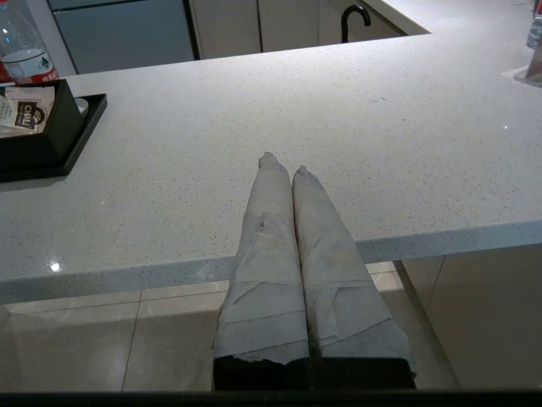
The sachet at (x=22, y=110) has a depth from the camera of 48.6 centimeters.
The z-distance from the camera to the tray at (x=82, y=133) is 55.1 centimeters.
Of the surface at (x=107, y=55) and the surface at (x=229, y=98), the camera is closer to the surface at (x=229, y=98).
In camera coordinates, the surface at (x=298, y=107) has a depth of 59.3 centimeters.
